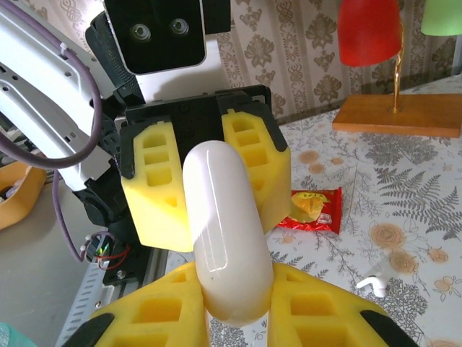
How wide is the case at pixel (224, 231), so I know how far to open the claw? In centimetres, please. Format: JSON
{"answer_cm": 2}
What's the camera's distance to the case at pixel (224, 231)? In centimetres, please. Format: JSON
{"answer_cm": 8}
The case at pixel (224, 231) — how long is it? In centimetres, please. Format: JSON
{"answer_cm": 6}
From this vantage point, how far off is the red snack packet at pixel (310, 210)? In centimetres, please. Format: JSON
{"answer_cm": 42}
